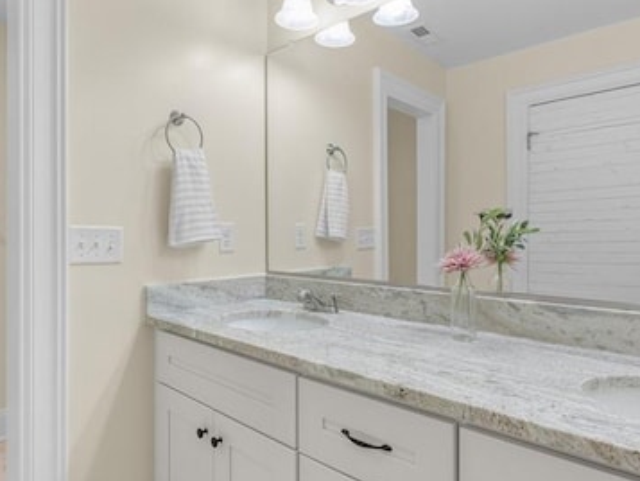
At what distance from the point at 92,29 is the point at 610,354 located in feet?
5.63

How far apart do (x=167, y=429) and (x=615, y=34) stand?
1698mm

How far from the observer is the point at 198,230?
156 centimetres

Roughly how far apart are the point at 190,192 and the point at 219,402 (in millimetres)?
717

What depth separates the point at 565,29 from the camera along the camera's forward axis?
1229 mm

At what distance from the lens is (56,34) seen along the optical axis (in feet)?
4.21

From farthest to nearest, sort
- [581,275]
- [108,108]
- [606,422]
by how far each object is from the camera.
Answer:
[108,108] → [581,275] → [606,422]

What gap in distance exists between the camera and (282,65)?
6.30 ft

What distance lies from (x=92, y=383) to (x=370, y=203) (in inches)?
44.9

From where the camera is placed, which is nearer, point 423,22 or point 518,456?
point 518,456

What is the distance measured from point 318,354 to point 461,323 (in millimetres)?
458

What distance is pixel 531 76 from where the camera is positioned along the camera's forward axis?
1285 millimetres

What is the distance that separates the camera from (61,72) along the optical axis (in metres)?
1.29

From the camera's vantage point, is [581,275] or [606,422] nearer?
[606,422]

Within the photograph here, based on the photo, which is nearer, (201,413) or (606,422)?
(606,422)

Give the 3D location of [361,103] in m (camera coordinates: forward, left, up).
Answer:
(1.75, -0.15, 0.53)

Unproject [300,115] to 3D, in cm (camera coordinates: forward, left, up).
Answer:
(190, 9, 53)

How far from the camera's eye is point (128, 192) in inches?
58.0

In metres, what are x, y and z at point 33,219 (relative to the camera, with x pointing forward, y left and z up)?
(1.24, 0.83, 0.06)

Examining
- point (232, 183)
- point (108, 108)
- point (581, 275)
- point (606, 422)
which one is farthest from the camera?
point (232, 183)

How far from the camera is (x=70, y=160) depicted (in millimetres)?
1321

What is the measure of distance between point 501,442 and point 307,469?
1.54 ft

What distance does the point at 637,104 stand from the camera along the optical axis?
1.12 m
